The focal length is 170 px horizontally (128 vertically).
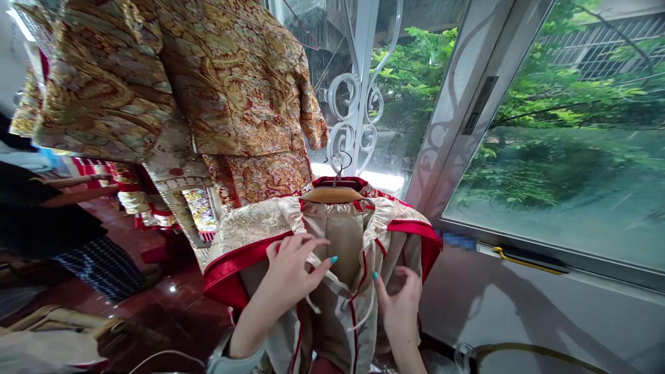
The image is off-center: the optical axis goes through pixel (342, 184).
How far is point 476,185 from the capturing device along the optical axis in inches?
76.31

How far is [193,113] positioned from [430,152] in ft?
2.215

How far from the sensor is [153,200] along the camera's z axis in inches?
22.63

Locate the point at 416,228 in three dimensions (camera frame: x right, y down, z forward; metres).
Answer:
(0.165, 0.129, 0.369)

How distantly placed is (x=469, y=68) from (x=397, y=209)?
20.36 inches

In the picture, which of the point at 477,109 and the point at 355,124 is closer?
the point at 355,124

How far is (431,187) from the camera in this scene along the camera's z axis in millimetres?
633

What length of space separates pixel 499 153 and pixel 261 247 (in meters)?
2.694

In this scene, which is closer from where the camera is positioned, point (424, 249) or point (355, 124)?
point (355, 124)

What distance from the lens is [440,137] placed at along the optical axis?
540 millimetres

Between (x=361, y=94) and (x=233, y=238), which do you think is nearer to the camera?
(x=233, y=238)

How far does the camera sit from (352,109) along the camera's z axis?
0.328m

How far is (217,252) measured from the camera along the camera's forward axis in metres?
0.277

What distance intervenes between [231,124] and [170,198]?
42.1 centimetres

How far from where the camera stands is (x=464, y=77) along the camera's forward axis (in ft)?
1.440

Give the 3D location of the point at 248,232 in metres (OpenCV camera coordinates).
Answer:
(-0.172, 0.116, 0.307)

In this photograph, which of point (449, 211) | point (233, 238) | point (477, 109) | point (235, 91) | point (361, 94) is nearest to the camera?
point (233, 238)

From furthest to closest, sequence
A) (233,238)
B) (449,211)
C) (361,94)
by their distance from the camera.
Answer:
(449,211), (361,94), (233,238)

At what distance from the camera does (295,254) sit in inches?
9.40

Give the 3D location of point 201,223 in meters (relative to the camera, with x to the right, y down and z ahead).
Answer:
(-0.505, 0.183, 0.599)

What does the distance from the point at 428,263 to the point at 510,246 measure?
47.1 cm

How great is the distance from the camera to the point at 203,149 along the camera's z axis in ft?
1.328

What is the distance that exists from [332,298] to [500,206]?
0.670m
